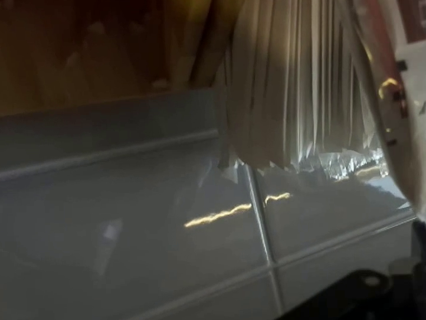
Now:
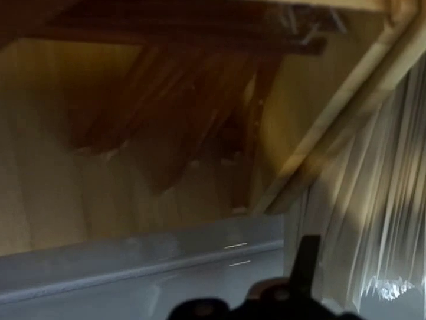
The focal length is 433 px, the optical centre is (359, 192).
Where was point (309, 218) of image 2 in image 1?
[235, 77]
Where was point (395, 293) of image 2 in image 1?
[342, 173]
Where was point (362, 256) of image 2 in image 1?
[293, 103]
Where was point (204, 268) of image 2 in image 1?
[135, 159]
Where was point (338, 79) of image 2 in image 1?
out of view
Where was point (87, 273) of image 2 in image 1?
out of view
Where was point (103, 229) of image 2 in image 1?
[2, 105]
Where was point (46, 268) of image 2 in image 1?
out of view
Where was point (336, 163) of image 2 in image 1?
out of view
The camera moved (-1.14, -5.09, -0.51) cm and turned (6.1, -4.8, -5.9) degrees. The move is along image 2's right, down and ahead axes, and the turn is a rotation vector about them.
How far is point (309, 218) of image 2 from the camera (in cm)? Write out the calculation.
Same point in image 1: (235, 77)
Lens distortion: small
Without the rotation = (235, 77) rotated by (-6.1, 4.8, 5.9) degrees = (285, 117)
Parallax in y = 117 − 218 = -101 px
Pixels from centre = 117 − 192 = -75 px
Depth = (focal length × move down − pixels from centre × move ahead) / parallax = (433 × (-5.09) − (-75) × (-0.51)) / (-101) = (-2203.97 − 38.25) / (-101) = -2242.22 / (-101) = 22.2 cm
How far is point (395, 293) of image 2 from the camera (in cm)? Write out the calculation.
Same point in image 1: (342, 173)
Lens distortion: small
Without the rotation = (342, 173) rotated by (-6.1, 4.8, 5.9) degrees = (378, 219)
Parallax in y = 219 − 293 = -74 px
Pixels from centre = 219 − 192 = 27 px
Depth = (focal length × move down − pixels from centre × move ahead) / parallax = (433 × (-5.09) − 27 × (-0.51)) / (-74) = (-2203.97 − (-13.77)) / (-74) = -2190.2 / (-74) = 29.6 cm
